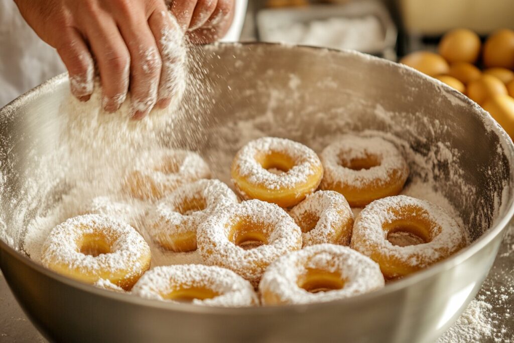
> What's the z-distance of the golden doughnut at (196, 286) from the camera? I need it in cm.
51.7 cm
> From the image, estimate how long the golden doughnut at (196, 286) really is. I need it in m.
0.076 m
